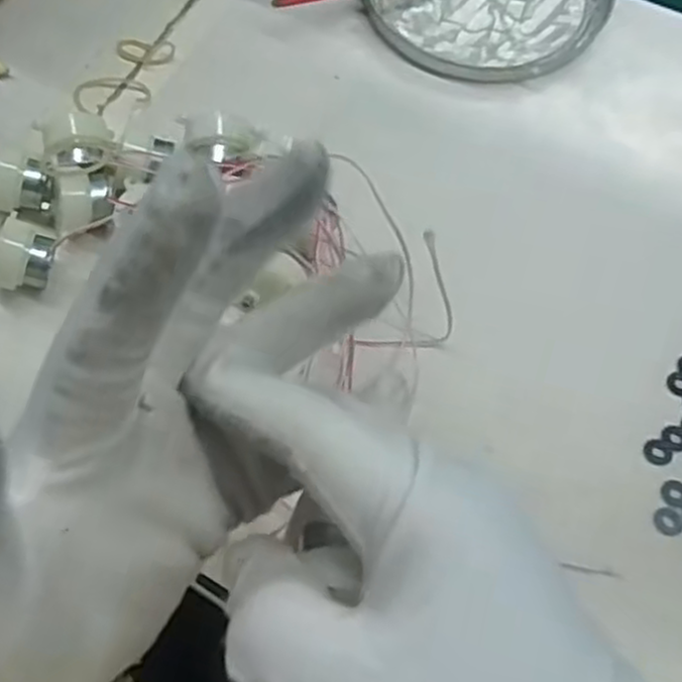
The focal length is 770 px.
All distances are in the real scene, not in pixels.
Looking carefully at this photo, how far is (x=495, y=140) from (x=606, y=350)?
12.0cm

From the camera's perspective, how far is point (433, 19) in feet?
1.436

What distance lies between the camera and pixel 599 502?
34.3 cm

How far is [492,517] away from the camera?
199 mm

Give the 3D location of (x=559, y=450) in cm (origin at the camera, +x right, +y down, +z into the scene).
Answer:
(8.6, 4.4, 35.3)

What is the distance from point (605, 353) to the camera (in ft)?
1.225

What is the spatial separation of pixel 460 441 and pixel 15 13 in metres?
0.332

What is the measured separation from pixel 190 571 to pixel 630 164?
305mm

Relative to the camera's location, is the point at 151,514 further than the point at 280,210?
Yes

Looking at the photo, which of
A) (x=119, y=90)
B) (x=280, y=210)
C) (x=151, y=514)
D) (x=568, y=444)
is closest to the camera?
(x=280, y=210)

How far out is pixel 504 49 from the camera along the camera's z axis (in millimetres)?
435

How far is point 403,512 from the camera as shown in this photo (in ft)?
0.604

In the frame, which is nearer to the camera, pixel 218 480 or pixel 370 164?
pixel 218 480

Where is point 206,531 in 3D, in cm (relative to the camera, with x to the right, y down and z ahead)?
(-3.9, 5.3, 21.7)

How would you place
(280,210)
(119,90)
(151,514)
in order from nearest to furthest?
(280,210) < (151,514) < (119,90)

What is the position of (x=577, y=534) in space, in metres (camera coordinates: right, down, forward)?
(0.087, 0.074, 0.335)

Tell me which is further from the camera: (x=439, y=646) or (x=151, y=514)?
(x=151, y=514)

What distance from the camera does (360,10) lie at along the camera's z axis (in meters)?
0.432

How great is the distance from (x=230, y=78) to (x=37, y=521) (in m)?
0.302

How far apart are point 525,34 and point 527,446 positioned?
0.228 metres

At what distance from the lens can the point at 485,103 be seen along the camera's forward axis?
424mm

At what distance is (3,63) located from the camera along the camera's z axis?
388mm

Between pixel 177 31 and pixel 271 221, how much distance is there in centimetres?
29.1
